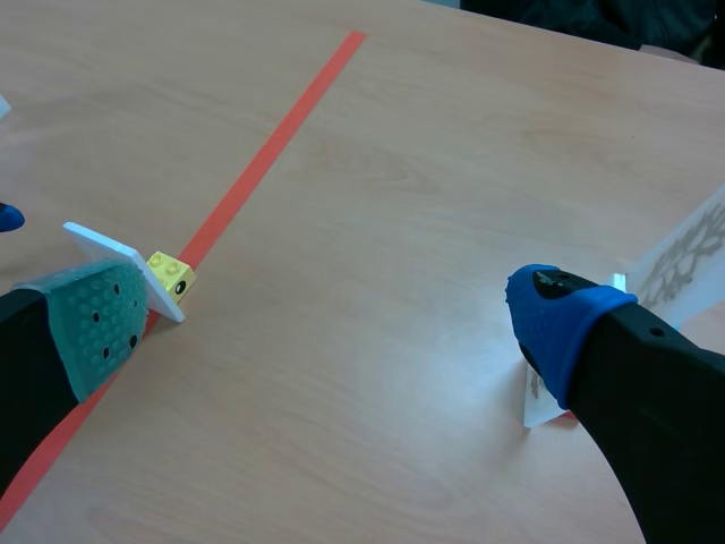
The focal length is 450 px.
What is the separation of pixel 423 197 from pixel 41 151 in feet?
1.226

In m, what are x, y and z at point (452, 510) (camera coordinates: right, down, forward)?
(0.052, 0.151, 0.276)

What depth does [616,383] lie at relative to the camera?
8.1 cm

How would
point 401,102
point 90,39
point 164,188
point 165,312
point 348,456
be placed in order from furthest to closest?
1. point 90,39
2. point 401,102
3. point 164,188
4. point 165,312
5. point 348,456

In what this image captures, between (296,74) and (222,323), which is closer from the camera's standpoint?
(222,323)

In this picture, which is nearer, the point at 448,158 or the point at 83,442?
the point at 83,442

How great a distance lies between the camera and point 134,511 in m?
0.272

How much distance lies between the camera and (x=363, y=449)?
0.294 metres

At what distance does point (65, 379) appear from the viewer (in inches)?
3.63

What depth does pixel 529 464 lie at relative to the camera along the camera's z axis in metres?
0.291

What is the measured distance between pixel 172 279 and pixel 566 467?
0.309 m

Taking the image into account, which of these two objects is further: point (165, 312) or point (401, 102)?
point (401, 102)

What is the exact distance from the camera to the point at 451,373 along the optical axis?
0.321 m

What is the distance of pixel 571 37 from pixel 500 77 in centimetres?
12.5

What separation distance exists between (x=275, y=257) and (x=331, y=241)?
0.048 metres

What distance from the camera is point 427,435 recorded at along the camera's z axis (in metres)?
0.299

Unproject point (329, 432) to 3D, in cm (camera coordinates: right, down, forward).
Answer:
(-2.7, 11.0, 29.9)

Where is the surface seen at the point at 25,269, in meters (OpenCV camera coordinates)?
(-0.283, -0.001, 0.359)

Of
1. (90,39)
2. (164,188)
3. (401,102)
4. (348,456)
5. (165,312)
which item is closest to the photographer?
(348,456)

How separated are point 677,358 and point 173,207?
0.400m

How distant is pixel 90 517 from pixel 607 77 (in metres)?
0.617

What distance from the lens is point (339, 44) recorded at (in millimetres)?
519

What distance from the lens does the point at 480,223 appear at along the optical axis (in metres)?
0.389
